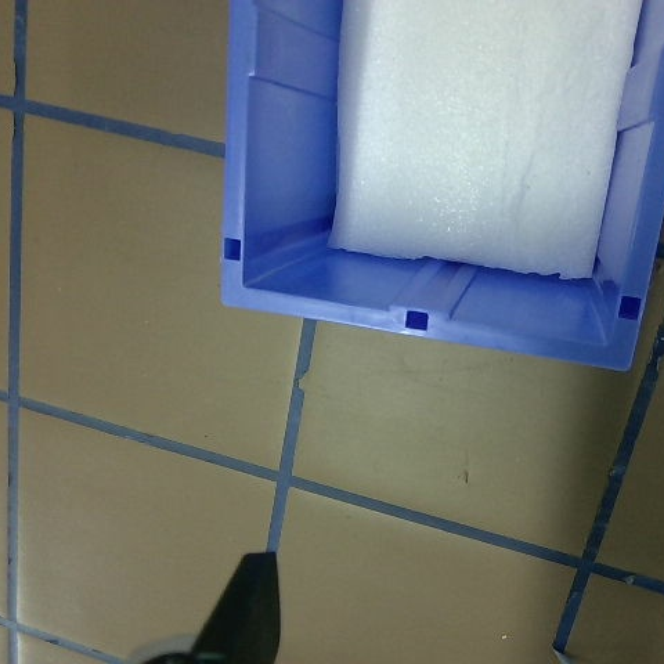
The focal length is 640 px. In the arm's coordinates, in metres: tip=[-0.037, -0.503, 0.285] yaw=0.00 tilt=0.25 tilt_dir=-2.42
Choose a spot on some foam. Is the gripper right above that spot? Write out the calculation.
Foam: pixel (477, 104)
Going straight down, the gripper lands at: (514, 306)
Gap right in the picture ~ -0.023 m
Gap up in the picture ~ 0.129 m
Picture right, in the arm's axes = (cos(yaw), sin(yaw)) = (cos(0.00), sin(0.00)) = (1.000, 0.000)
Picture up, in the arm's axes = (-sin(yaw), cos(yaw)) = (0.000, 1.000)
Move = gap right * picture right + gap up * picture up = -0.023 * (1.000, 0.000) + 0.129 * (0.000, 1.000) = (-0.023, 0.129) m
Goal = tip + move = (-0.037, -0.503) + (-0.023, 0.129) = (-0.060, -0.374) m
Length of the move = sqrt((-0.023)**2 + 0.129**2) = 0.131 m
Lined up (within 0.02 m)? 0.131 >= 0.02, so no
